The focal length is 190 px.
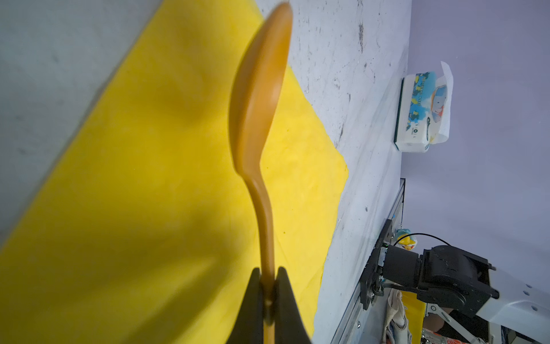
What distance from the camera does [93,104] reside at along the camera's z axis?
2.26 inches

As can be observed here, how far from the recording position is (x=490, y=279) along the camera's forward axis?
28.9 centimetres

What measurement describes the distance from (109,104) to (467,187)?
2.430 ft

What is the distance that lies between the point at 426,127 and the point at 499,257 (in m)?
0.455

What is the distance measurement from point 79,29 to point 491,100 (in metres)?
0.690

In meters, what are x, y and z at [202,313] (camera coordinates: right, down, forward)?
(-0.032, 0.063, 0.091)

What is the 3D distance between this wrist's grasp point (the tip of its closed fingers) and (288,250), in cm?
4.9

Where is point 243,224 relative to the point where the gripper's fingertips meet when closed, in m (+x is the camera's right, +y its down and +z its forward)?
(-0.014, -0.023, 0.011)

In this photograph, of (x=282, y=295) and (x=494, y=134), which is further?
(x=494, y=134)

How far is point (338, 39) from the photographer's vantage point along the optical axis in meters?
0.175

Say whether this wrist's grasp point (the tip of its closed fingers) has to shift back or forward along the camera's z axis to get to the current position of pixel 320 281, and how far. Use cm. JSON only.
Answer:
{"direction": "forward", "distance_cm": 9.3}

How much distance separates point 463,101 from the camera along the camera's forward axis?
0.470 metres

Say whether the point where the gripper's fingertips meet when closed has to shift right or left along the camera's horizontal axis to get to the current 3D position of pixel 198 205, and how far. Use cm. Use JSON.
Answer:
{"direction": "left", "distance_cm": 3.0}

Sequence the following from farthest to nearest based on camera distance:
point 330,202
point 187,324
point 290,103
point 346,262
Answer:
1. point 346,262
2. point 330,202
3. point 290,103
4. point 187,324

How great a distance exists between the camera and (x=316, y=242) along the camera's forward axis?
0.173 meters

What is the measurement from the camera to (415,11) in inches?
18.34

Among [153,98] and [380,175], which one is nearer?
[153,98]

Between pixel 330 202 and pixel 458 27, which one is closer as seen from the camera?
pixel 330 202

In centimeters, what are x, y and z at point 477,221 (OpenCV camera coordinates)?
(56.9, 13.3, 52.6)

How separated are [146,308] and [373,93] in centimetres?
31.2

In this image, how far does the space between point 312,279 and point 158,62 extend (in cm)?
18.5

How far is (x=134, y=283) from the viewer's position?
0.069m

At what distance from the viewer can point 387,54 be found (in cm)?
31.1

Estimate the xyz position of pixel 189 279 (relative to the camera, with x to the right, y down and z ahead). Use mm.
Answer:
(-35, 45, 84)

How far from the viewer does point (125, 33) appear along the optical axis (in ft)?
0.202

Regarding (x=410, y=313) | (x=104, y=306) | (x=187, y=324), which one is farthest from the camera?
(x=410, y=313)
